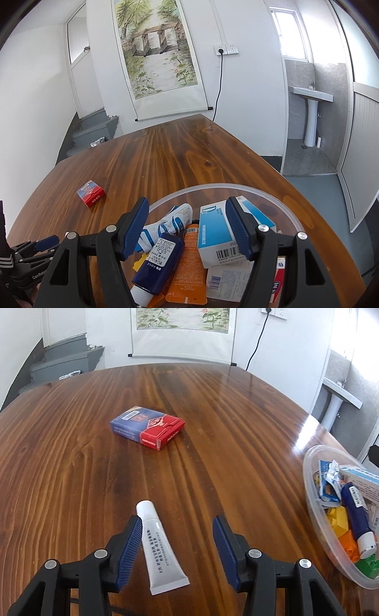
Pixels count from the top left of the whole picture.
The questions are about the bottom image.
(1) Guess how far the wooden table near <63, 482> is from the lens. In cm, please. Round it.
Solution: 17cm
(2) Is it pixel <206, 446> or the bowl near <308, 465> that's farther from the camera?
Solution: Pixel <206, 446>
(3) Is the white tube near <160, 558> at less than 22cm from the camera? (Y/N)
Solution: Y
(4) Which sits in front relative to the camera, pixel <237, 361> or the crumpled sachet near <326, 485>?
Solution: The crumpled sachet near <326, 485>
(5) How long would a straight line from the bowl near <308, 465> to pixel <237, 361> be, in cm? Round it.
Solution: 108cm
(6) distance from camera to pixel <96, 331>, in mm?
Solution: 1025mm
